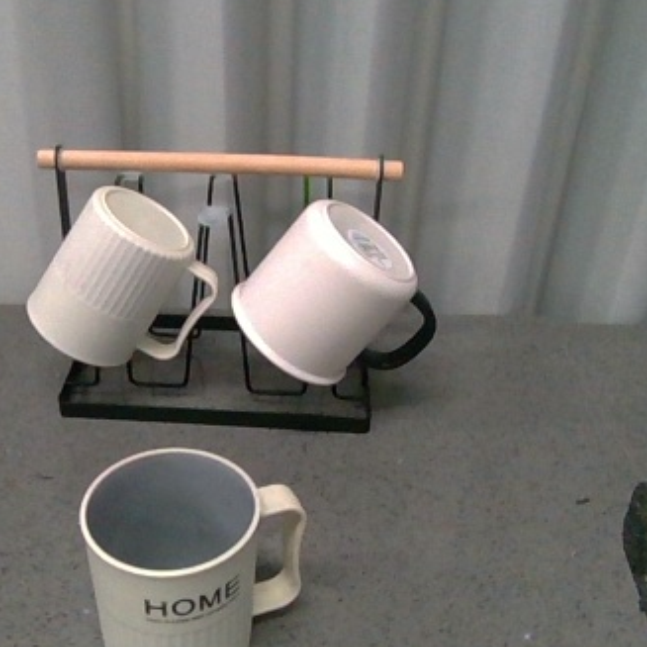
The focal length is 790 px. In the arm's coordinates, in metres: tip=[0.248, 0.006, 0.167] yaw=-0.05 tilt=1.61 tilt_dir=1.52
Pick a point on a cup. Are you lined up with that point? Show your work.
Cup: pixel (169, 515)
Where the gripper would land if lowered straight down: below the picture
Gap right in the picture ≈ -0.043 m
Gap up in the picture ≈ 0.247 m
Picture right, in the arm's axes = (cos(yaw), sin(yaw)) = (cos(-0.05), sin(-0.05)) = (0.999, -0.050)
Picture up, in the arm's axes = (-sin(yaw), cos(yaw)) = (0.050, 0.999)
Move = gap right × picture right + gap up × picture up = -0.043 × (0.999, -0.050) + 0.247 × (0.050, 0.999) = (-0.031, 0.249) m
Goal = tip + move = (0.248, 0.006) + (-0.031, 0.249) = (0.217, 0.255) m
Length of the move = √((-0.031)² + 0.249²) = 0.251 m
Lined up (within 0.02 m)? 0.251 ≥ 0.02, so no
